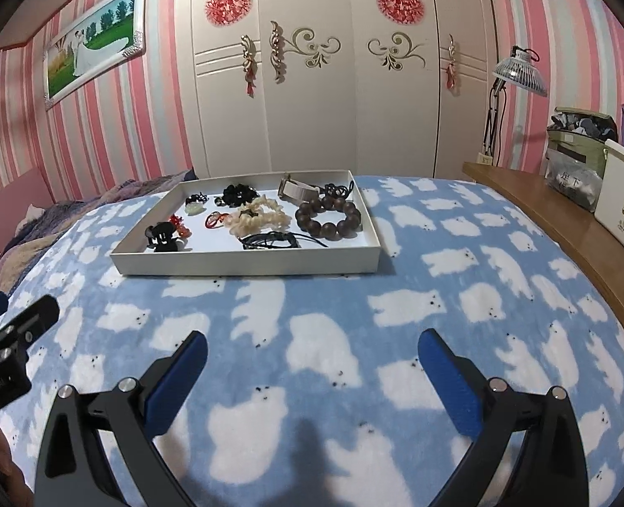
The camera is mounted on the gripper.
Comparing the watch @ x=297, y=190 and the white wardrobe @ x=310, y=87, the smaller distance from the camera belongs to the watch.
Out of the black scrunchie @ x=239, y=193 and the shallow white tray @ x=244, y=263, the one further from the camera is the black scrunchie.
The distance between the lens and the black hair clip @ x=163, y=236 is 294 mm.
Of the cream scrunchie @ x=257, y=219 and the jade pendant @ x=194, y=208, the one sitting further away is the jade pendant.
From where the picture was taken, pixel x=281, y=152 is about 1104 mm away.
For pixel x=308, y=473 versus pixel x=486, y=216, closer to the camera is pixel x=308, y=473.
